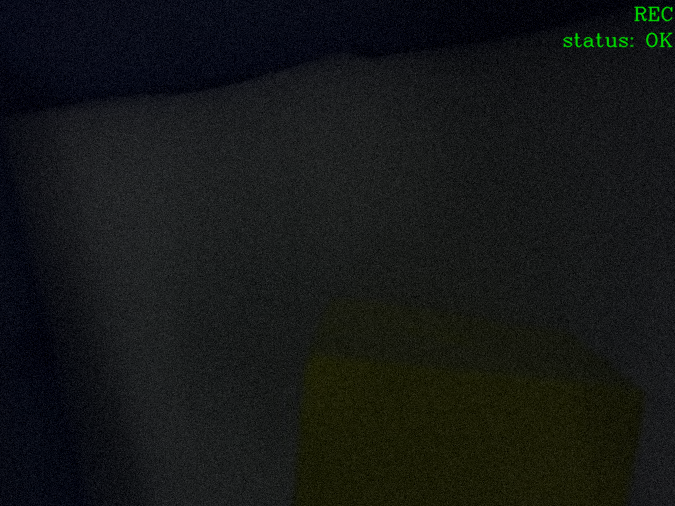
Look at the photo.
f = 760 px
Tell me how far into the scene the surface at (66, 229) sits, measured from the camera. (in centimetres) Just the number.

19.3

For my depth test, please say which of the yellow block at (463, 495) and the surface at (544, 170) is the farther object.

surface at (544, 170)

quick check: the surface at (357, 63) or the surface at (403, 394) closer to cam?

surface at (403, 394)

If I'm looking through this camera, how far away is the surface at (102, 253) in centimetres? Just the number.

19.4

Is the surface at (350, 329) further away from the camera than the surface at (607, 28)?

Nope

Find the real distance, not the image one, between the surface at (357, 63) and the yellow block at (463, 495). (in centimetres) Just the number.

10.7

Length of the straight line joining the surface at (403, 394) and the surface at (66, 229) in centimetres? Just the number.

10.5

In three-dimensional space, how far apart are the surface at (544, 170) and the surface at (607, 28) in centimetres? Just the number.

3.7

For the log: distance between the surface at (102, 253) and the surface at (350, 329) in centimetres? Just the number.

7.2

